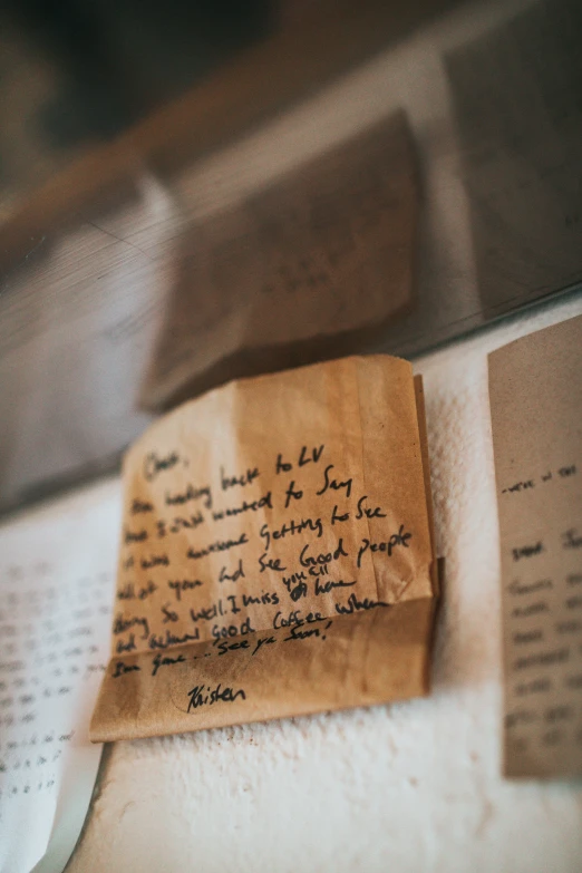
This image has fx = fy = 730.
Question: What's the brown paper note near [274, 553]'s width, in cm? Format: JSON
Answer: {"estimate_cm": 13.7}

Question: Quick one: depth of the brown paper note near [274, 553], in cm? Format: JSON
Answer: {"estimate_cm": 27.9}

